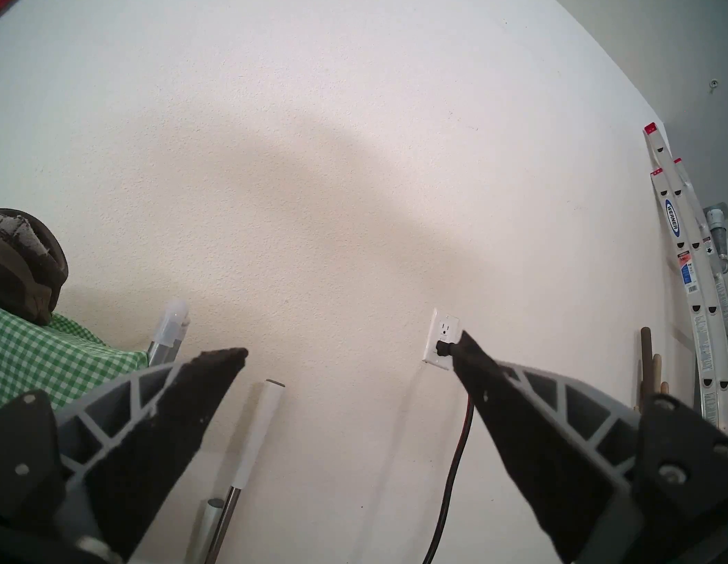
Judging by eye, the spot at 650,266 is 1.266 meters from the camera.
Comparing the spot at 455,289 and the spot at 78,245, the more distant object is the spot at 455,289.
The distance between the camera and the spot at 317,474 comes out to 0.539 meters.
